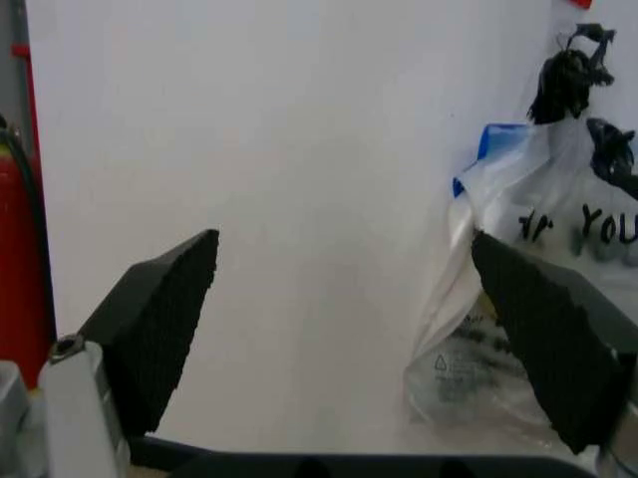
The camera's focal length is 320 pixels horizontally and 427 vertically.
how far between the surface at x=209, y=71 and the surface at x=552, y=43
About 0.483m.

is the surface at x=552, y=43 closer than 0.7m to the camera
Yes.

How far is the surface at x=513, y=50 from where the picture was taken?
About 0.441m.

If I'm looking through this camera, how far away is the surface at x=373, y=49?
About 0.457m.

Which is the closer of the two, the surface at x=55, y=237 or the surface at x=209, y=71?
The surface at x=209, y=71.

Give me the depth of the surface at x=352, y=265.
About 0.518m.

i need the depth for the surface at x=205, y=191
About 0.517m.

